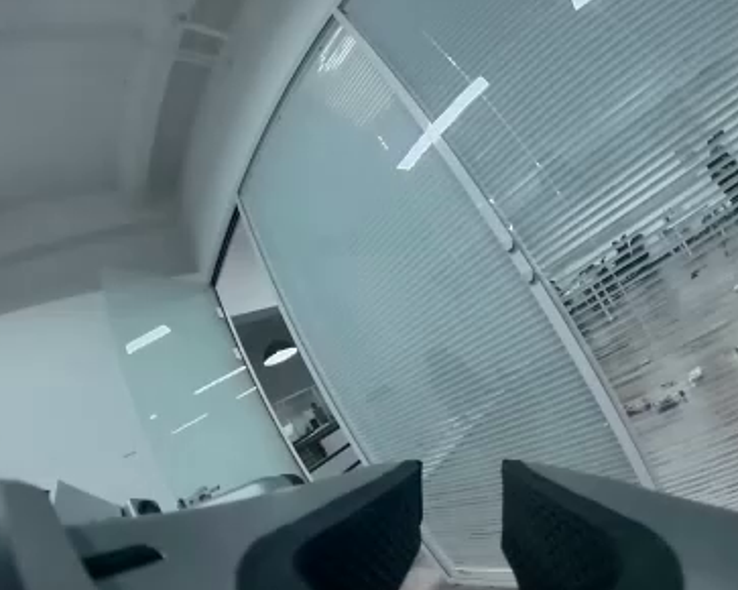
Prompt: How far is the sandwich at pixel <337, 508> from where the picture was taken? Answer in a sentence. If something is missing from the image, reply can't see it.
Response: can't see it

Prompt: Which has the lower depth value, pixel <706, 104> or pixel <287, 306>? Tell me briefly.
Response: Pixel <706, 104>, it seems.

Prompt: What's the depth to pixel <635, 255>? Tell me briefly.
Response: Somewhere near 55cm.

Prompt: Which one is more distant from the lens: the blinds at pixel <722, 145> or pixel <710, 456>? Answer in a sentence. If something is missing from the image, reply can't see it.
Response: The farther one is pixel <710, 456>.

